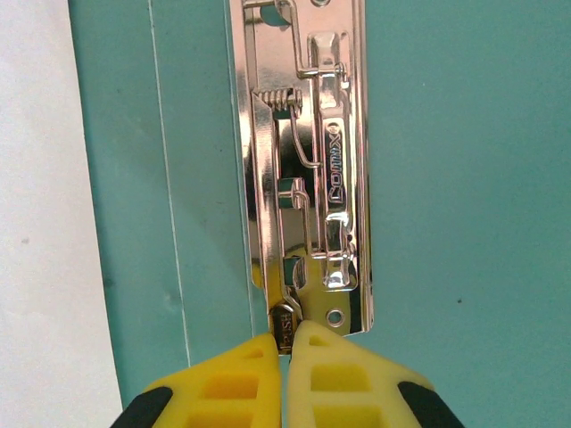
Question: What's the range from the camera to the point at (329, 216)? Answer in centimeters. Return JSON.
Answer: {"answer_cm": 9.2}

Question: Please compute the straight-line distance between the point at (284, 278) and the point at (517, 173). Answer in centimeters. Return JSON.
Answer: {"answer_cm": 7.1}

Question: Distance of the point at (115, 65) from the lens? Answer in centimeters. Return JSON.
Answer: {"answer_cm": 9.4}

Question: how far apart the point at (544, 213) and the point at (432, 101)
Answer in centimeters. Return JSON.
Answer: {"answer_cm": 4.5}

